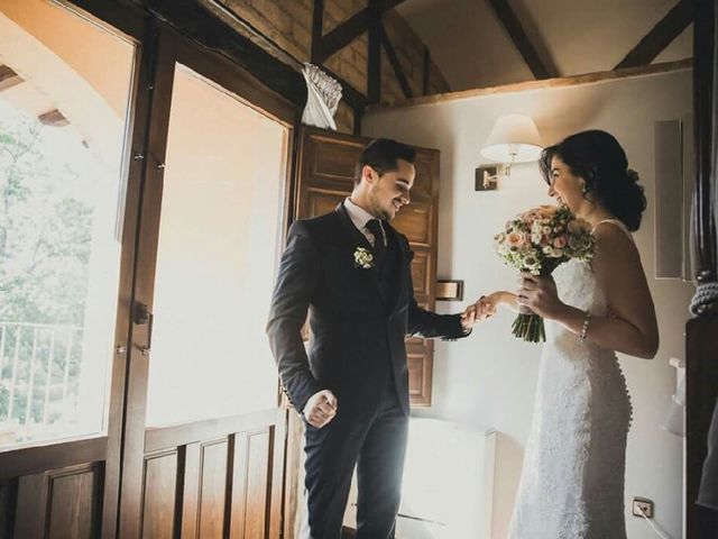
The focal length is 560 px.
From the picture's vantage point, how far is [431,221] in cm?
328

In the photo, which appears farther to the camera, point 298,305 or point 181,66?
point 181,66

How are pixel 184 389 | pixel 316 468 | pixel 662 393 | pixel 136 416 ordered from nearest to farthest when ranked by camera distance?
1. pixel 316 468
2. pixel 136 416
3. pixel 662 393
4. pixel 184 389

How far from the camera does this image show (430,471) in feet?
9.53

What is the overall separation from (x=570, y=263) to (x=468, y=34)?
3126 mm

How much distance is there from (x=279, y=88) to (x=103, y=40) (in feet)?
2.94

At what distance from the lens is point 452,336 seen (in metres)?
2.23

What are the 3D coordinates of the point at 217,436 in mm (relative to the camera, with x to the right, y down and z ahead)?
(-641, 753, 2510)

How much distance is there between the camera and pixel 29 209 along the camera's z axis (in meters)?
2.06

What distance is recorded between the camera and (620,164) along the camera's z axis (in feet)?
5.80

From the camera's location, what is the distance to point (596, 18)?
12.3ft

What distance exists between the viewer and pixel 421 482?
2912 mm

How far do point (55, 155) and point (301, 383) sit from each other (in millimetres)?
1471

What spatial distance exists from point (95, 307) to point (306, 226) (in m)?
0.92

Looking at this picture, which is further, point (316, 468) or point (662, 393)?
point (662, 393)

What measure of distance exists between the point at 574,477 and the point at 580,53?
3.43 m

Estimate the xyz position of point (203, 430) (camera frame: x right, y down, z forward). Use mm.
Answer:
(-683, 708, 2441)

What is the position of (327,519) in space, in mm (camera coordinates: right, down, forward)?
(-99, 771, 1716)

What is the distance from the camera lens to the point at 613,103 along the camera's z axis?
300cm

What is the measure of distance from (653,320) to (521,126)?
67.6 inches

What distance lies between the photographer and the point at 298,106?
2959 mm

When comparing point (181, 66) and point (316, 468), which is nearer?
point (316, 468)

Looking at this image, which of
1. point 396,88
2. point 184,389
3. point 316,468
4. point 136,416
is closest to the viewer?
point 316,468
